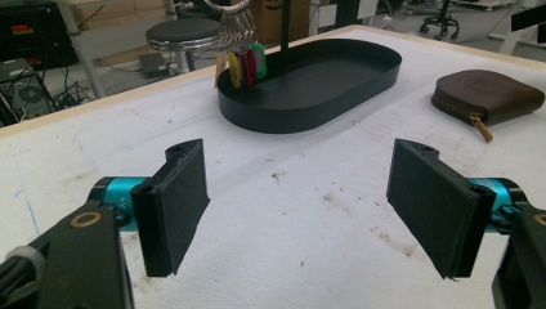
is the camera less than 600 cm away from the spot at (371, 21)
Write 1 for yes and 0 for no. 1
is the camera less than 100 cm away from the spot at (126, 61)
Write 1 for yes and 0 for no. 0
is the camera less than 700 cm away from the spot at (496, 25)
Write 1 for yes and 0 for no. 1
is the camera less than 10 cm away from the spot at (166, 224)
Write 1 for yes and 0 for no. 1
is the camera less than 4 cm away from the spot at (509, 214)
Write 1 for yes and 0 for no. 0
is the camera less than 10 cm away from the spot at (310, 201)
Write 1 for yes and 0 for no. 0
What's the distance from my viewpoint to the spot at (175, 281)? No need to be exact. It's about 17 cm away.
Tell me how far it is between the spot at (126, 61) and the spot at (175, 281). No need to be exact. approx 241 cm
